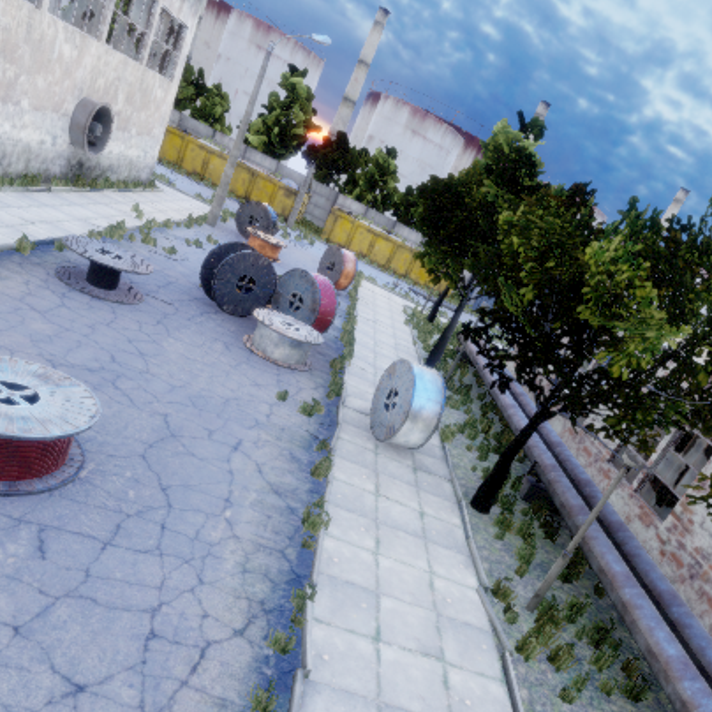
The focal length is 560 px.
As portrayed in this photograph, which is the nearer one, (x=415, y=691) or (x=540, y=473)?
(x=415, y=691)

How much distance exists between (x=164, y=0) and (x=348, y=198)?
91.0ft

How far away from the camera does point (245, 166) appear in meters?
46.7

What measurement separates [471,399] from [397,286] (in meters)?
22.3

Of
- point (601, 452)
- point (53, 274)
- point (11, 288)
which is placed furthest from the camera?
point (601, 452)

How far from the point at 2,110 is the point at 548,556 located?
68.2 ft

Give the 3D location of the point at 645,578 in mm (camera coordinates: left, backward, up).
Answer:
(-5584, -9950, -4282)

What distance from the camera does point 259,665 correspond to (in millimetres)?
6170

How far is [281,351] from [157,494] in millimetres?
7777

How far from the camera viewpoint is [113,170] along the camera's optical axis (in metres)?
28.8

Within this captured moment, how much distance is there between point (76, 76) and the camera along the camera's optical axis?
22.9 metres

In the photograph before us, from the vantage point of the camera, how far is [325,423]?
13278 millimetres

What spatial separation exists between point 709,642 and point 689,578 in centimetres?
398

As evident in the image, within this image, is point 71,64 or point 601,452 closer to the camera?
point 601,452

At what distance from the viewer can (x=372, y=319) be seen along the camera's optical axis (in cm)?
2682

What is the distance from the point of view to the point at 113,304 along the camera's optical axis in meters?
14.8

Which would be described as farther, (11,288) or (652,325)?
(11,288)

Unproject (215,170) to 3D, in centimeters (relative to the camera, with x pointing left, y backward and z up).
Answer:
(1054, -4687, 1403)

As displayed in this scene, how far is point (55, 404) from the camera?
7907 millimetres

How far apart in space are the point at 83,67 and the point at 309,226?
90.8ft

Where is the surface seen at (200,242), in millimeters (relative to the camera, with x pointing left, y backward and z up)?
(6601, -25923, 4742)

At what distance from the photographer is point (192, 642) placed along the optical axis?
6.14 metres

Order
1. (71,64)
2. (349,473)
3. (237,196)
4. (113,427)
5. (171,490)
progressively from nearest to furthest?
(171,490), (113,427), (349,473), (71,64), (237,196)
